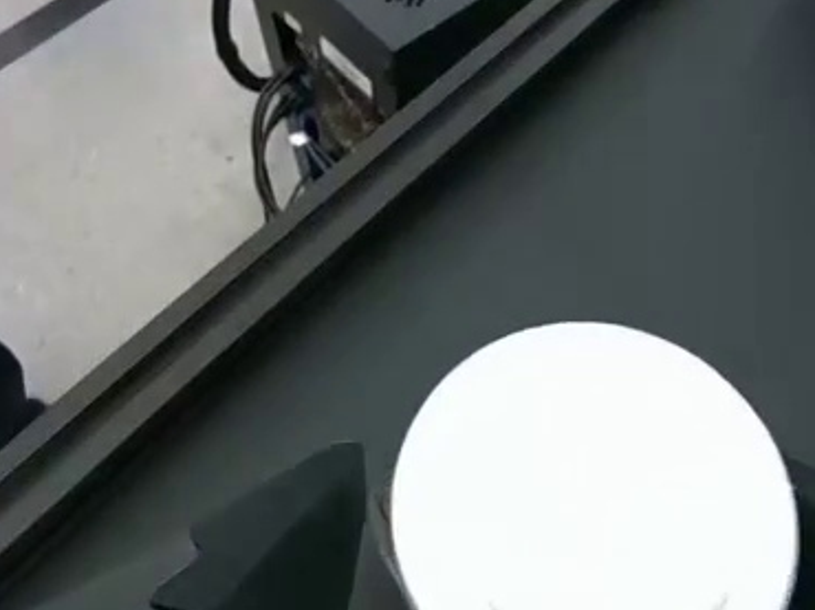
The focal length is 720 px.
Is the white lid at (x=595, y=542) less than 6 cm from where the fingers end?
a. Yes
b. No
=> a
